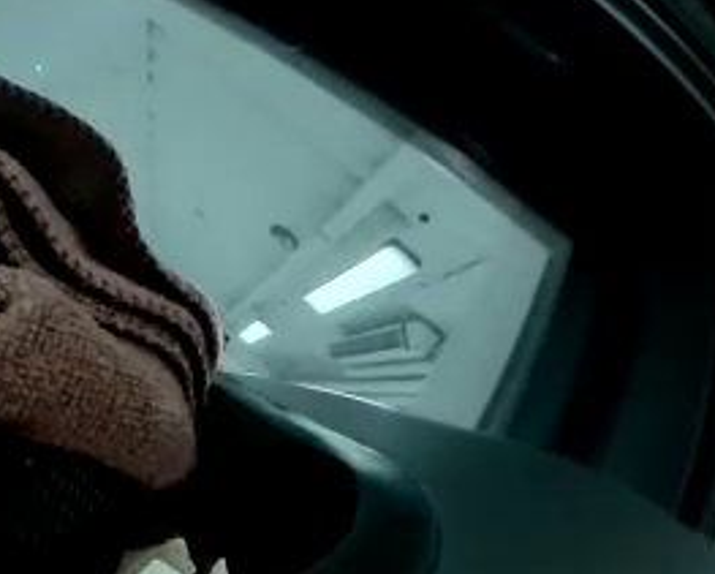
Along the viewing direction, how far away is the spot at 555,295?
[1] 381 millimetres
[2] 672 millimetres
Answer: [1]
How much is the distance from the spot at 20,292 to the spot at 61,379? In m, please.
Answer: 0.016 metres
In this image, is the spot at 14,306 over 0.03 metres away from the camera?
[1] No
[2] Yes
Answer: [2]
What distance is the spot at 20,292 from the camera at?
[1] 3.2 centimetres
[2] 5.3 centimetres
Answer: [2]
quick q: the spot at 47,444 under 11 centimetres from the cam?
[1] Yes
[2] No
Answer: [1]
